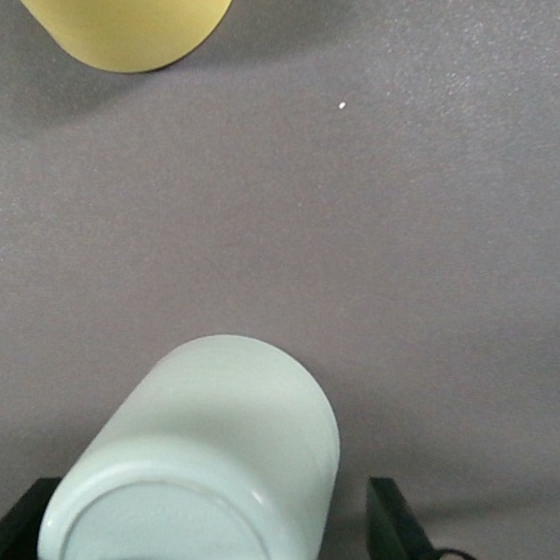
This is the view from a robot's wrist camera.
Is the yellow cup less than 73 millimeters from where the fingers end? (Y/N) N
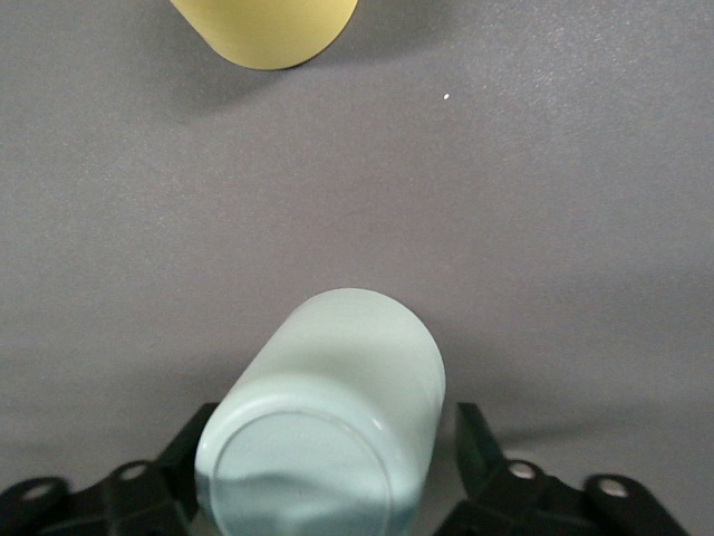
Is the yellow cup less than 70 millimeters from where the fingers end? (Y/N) N
